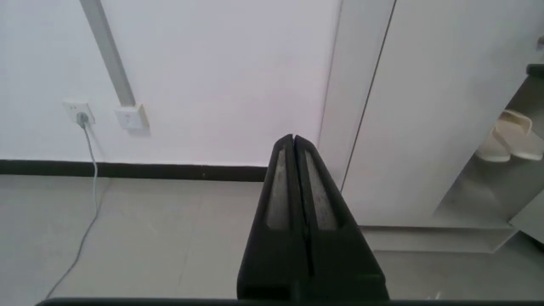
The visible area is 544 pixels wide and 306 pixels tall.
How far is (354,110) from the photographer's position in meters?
0.462

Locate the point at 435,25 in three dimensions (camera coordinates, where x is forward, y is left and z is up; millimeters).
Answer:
(348, -214, 168)

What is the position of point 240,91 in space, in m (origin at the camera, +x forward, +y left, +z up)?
(0.691, 0.072, 0.162)

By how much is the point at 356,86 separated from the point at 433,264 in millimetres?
573

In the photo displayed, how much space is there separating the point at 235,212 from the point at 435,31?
639mm

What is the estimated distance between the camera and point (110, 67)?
638 millimetres

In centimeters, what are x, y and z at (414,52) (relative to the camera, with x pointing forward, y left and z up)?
(37.1, -19.8, 14.1)

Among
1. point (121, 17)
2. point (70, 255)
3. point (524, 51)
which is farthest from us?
point (70, 255)

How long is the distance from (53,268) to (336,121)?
77.6 centimetres

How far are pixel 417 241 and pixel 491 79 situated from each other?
0.507 m

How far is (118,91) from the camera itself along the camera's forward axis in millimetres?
676

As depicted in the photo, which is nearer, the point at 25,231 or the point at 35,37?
the point at 35,37

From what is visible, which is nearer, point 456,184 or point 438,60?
point 438,60

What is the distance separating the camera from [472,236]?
2.536ft

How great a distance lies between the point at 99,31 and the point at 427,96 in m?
0.655

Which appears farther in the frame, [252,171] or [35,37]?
[252,171]

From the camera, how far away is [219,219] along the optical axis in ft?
2.578

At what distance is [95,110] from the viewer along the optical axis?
73.0 centimetres

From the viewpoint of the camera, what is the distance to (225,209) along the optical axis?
2.653 ft

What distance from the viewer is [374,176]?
21.02 inches

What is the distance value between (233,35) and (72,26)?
0.350m

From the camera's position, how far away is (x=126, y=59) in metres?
0.639

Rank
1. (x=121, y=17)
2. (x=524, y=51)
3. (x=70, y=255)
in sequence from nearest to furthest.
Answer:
(x=524, y=51) → (x=121, y=17) → (x=70, y=255)
